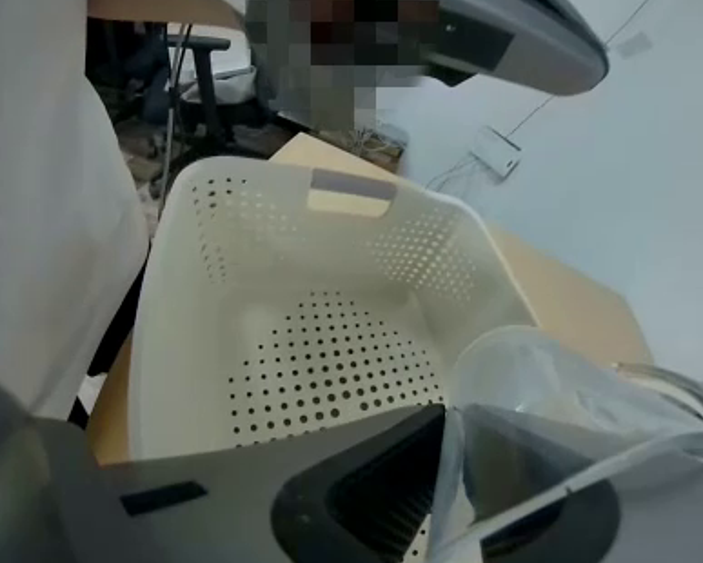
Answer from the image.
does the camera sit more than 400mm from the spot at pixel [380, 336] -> No
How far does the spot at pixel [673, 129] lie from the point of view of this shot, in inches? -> 16.9in
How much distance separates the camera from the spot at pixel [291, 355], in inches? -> 11.0in
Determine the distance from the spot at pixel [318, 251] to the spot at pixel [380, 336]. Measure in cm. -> 11.7cm
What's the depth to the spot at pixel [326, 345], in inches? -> 11.5in
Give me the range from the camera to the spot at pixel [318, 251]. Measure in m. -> 0.282m
